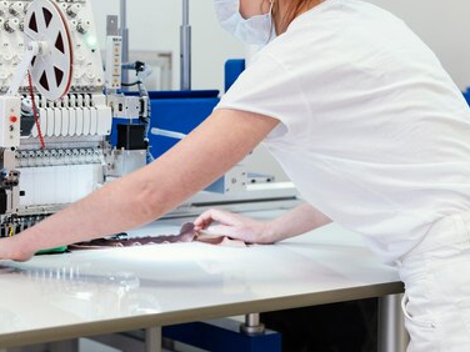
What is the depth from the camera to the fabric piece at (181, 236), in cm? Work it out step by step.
Opposite edges: (68, 248), (247, 243)
True span across the view ≈ 40.0 cm
Span in the image = √((247 - 68)² + (248 - 243)²) = 179 px
Focal length ≈ 1020 px
Depth = focal length · true span / span in the image = 1020 · 40.0 / 179 = 227.9 cm
